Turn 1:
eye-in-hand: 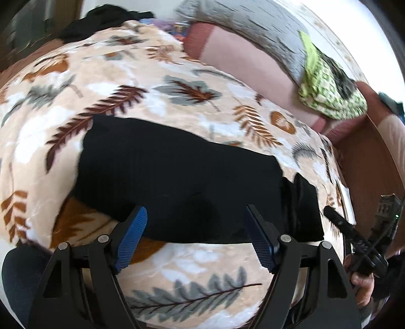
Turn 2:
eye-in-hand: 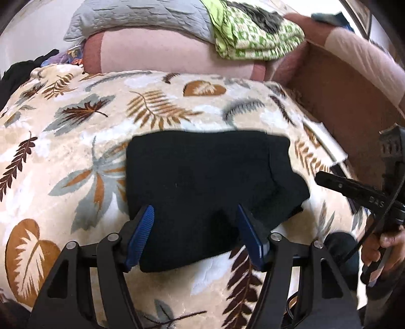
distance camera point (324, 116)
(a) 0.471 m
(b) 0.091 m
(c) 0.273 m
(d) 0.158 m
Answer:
(a) 0.471 m
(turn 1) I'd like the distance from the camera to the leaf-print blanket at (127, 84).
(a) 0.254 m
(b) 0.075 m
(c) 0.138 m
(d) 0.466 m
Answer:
(a) 0.254 m
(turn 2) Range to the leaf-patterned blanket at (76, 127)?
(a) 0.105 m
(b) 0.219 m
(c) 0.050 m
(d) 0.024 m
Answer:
(b) 0.219 m
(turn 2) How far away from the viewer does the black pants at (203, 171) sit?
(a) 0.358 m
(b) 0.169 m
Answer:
(b) 0.169 m
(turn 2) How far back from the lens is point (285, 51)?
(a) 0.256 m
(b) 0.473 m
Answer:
(b) 0.473 m
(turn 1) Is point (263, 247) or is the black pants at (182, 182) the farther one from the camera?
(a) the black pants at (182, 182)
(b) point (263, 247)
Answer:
(a) the black pants at (182, 182)
